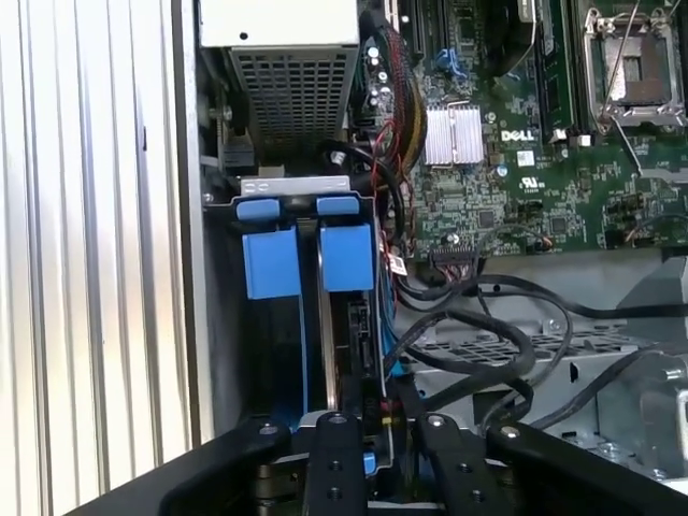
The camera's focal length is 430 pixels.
Question: i need the depth for the spot at (143, 156)
A. 16.0 cm B. 8.1 cm C. 31.5 cm D. 62.2 cm
Answer: C.

Question: Depth reading at the spot at (44, 315)?
A. 29.8 cm B. 19.3 cm
Answer: A.

Question: Which is closer: the spot at (41, 424), the spot at (261, 433)?
A. the spot at (261, 433) B. the spot at (41, 424)
Answer: A.

Question: What depth does the camera see the spot at (570, 259) at?
A. 72.1 cm B. 153.5 cm C. 33.9 cm
Answer: C.

Question: From the camera, how far is the spot at (240, 449)?
A. 18.0 cm B. 34.9 cm C. 9.2 cm
Answer: C.

Question: Determine whether the spot at (648, 255) is located at a distance greater than 17 cm from the camera.
A. Yes B. No
Answer: A.

Question: What distance separates the spot at (143, 156) from the spot at (44, 315)?
A. 25.3 cm B. 13.3 cm
Answer: B.

